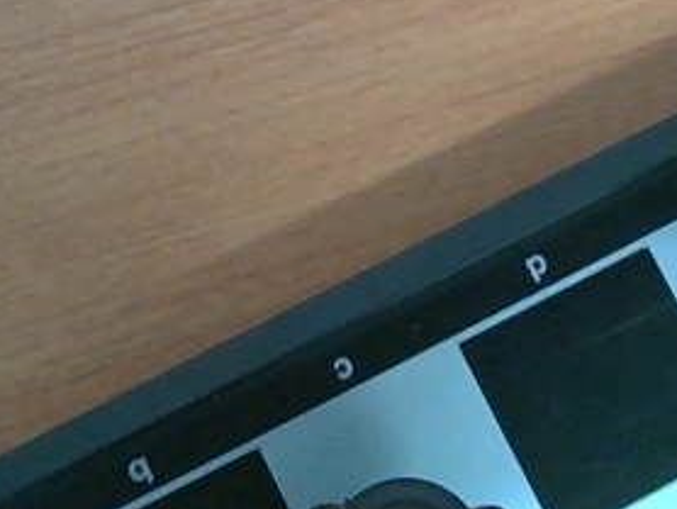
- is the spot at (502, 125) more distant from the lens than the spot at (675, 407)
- yep
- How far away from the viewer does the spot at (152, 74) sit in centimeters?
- Estimated at 15.9 centimetres.
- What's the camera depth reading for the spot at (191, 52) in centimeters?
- Looks like 15.9 centimetres.
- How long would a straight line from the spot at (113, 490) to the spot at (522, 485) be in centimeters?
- approx 5.7 centimetres
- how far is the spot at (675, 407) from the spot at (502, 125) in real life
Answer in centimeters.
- It's about 5.3 centimetres.
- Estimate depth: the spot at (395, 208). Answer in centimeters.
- Maybe 15.5 centimetres.
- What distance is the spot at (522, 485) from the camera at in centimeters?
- 13.4 centimetres or so.
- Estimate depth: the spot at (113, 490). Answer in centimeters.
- Maybe 13.6 centimetres.
